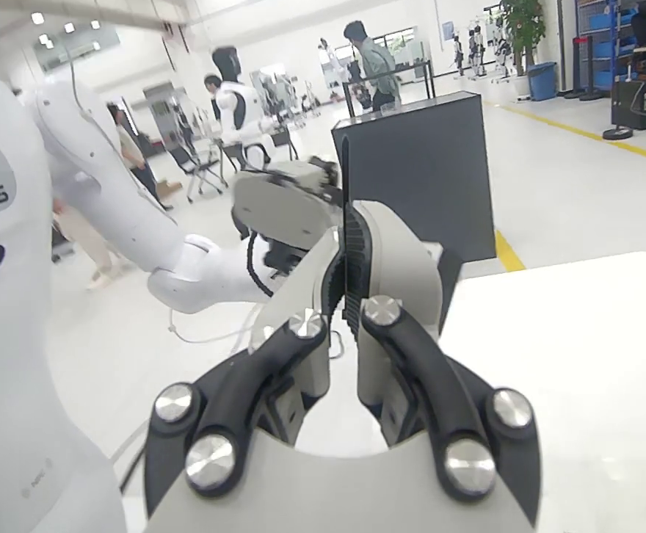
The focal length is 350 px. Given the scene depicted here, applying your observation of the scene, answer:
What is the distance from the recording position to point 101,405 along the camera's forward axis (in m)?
1.774

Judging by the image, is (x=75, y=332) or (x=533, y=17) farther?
(x=533, y=17)

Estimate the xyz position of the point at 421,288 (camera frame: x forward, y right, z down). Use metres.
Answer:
(0.101, 0.030, 0.006)

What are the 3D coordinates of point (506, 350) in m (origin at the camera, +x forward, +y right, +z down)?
(0.579, 0.310, 0.136)

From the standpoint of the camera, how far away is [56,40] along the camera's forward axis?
4905 millimetres

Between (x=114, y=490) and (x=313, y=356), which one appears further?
(x=114, y=490)

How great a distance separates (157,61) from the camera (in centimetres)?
574.6

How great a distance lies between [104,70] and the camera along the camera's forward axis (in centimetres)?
532.2

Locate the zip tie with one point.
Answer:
(346, 177)

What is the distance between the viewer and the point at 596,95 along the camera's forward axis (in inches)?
152.17

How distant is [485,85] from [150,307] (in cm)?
563.0

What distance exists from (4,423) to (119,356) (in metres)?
2.037

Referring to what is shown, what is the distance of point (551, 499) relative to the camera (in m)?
0.390

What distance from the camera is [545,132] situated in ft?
11.898

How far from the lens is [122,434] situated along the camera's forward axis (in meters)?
1.582

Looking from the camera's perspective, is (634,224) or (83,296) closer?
(634,224)

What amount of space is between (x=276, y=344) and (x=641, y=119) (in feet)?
14.116

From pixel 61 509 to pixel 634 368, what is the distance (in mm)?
737
